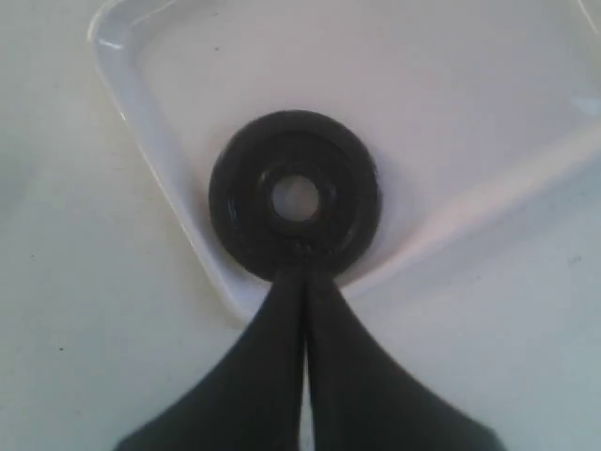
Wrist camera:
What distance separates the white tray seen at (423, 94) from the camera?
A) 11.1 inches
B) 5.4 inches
A
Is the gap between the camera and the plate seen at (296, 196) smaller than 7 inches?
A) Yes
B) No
B
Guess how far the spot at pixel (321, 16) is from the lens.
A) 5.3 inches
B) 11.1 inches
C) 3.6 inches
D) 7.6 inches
B
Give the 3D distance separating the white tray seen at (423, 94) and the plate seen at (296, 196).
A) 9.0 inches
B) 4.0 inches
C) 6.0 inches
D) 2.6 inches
B
